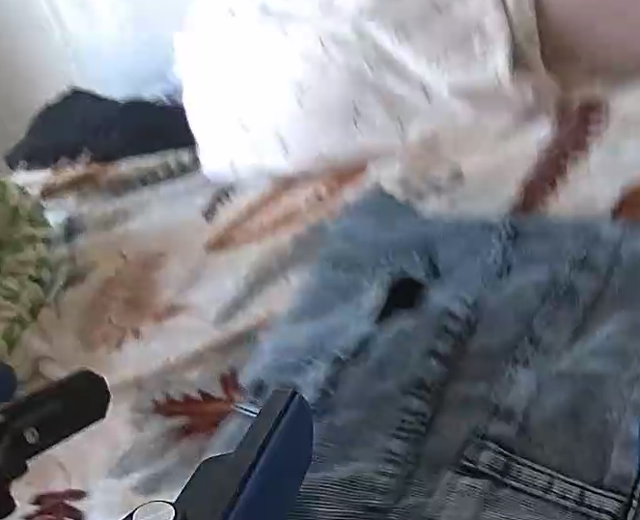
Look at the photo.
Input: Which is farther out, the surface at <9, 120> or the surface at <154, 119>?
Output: surface at <9, 120>
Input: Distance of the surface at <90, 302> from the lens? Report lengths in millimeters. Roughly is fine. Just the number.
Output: 586
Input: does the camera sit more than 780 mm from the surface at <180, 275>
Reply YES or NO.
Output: NO
